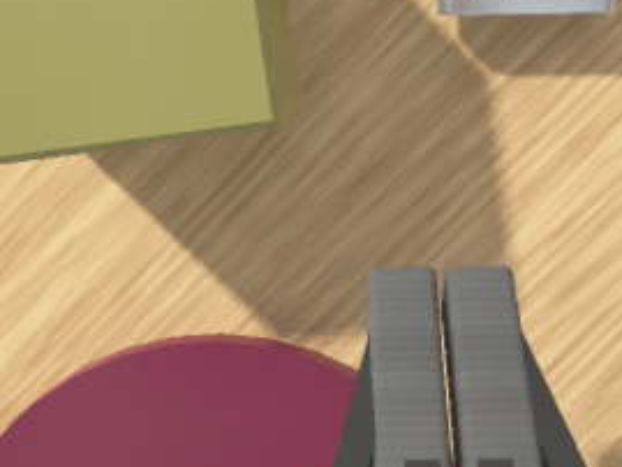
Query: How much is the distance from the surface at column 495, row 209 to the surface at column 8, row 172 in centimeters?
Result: 7.9
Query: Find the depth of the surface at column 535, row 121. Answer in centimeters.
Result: 14.6
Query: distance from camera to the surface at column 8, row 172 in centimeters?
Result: 15.2
